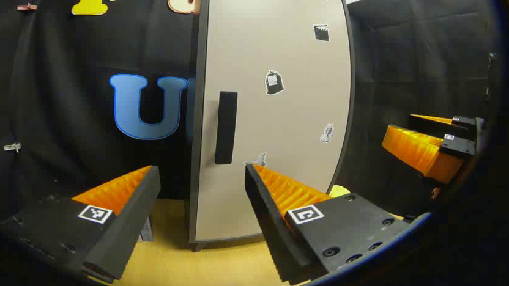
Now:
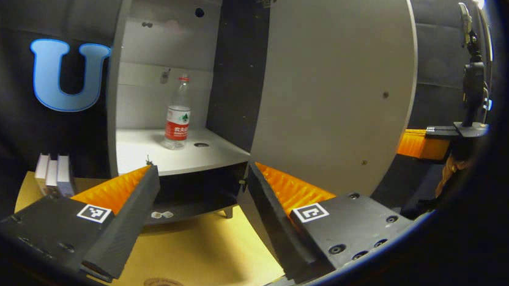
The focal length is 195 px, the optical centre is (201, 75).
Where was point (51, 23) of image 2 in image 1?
[126, 58]
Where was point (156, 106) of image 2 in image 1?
hidden
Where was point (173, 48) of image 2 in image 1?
hidden
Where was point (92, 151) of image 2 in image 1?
[170, 176]
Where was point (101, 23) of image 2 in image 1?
[175, 56]
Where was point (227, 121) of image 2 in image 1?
hidden
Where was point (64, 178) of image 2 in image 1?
hidden
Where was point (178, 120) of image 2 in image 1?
hidden
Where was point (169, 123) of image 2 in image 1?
hidden
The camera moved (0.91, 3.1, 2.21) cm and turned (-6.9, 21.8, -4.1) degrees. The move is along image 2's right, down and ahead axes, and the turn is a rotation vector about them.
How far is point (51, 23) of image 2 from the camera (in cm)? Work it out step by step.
Match in image 1: (126, 58)
Lens distortion: too large to triangulate
Depth by eye: about 55.0 cm
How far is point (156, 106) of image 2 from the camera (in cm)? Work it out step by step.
Match in image 1: hidden, so can't triangulate
Depth by eye: about 64.8 cm
